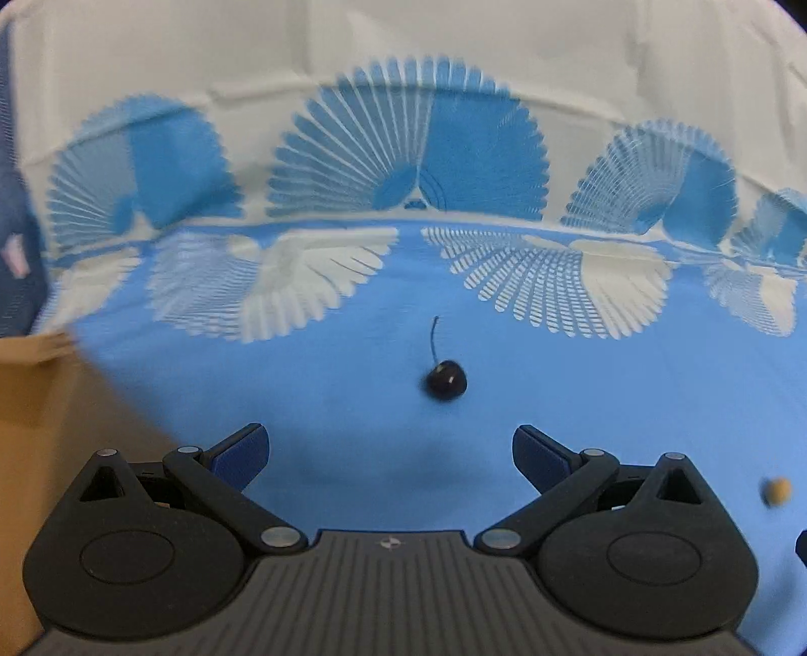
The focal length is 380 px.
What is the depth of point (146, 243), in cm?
34.2
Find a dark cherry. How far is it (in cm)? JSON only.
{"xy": [445, 386], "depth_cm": 23.8}
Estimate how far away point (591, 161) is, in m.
0.308
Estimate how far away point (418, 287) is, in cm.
30.1
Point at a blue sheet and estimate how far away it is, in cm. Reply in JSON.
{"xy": [353, 404], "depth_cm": 24.3}
